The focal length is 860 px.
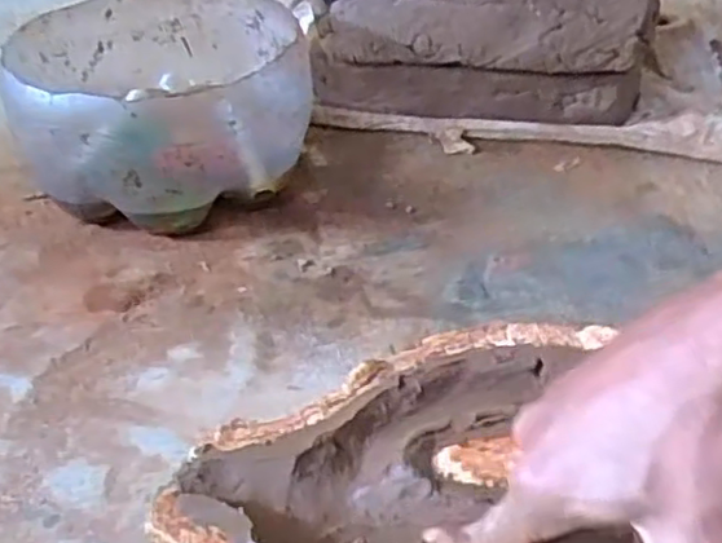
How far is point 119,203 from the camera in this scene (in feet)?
2.066

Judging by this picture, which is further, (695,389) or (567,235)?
(567,235)

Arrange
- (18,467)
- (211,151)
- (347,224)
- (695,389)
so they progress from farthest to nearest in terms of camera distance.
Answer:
1. (347,224)
2. (211,151)
3. (18,467)
4. (695,389)

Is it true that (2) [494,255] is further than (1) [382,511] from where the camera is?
Yes

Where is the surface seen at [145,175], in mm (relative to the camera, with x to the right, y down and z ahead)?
(-154, -69, 612)

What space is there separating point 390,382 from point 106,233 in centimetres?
31.6

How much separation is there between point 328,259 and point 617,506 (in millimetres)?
376

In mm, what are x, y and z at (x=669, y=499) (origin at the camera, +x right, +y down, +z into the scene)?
(105, 78, 293)

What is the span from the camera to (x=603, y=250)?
65.2 centimetres

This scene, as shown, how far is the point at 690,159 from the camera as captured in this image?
0.744 meters

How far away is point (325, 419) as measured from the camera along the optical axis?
449 mm

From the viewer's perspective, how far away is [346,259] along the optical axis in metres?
0.647

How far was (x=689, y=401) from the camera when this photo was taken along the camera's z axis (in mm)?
290

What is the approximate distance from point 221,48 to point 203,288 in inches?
11.28

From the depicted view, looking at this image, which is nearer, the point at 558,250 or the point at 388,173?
the point at 558,250

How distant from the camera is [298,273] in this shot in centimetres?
63.7

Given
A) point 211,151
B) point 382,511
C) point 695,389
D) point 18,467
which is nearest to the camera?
point 695,389

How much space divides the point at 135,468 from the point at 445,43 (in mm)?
447

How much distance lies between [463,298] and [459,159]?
190 mm

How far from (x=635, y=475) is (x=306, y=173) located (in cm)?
50.2

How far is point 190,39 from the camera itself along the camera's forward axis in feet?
2.622

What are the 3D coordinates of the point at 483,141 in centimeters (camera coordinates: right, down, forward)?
(11.0, -11.8, 77.5)

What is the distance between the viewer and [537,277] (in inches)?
24.70
